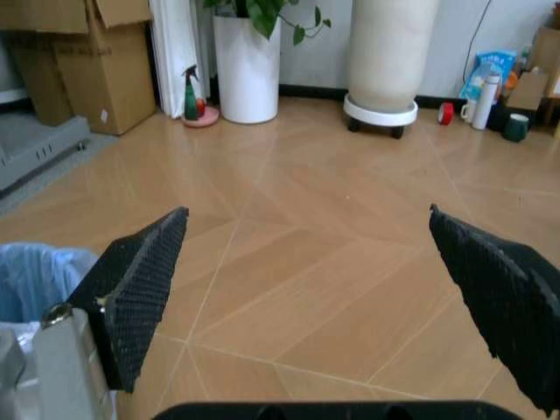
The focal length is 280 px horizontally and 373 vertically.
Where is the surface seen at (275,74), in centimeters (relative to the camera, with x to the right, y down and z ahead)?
(-1.2, -59.1, 163.1)

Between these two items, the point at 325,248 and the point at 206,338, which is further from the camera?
the point at 325,248

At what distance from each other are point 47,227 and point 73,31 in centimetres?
73.7

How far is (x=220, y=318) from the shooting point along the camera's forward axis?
71.3 centimetres

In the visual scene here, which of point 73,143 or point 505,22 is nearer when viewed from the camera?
point 73,143

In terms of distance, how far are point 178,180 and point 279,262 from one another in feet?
1.899

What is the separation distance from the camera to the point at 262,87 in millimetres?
1598

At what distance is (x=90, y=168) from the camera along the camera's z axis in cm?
125.3

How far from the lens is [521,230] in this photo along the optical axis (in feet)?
3.209

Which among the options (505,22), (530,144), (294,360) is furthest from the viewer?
(505,22)

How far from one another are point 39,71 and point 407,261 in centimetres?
180.6

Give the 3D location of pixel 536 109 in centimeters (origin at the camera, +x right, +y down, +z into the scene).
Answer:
(139.9, -41.2, 151.3)

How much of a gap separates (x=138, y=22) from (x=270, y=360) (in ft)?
5.091

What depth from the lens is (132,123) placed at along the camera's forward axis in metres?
1.583

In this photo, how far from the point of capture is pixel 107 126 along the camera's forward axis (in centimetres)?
148.8

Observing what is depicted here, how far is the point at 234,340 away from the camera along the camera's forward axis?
670mm

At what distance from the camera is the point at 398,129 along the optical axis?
151.9 centimetres

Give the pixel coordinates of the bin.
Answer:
(36,280)
